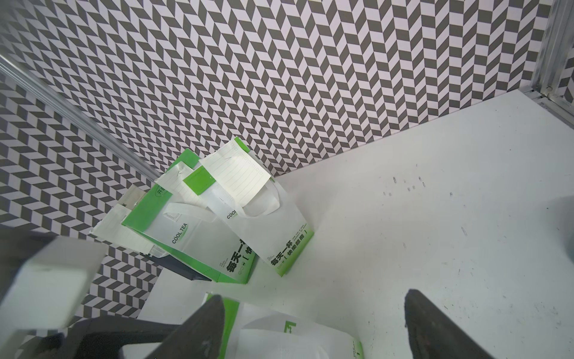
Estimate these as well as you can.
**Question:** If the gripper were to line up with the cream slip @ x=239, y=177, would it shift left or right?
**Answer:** Left

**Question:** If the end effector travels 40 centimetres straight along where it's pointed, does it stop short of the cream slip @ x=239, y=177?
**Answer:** No

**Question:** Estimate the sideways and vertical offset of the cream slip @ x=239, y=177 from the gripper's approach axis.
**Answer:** 11.3 centimetres to the left; 5.5 centimetres down

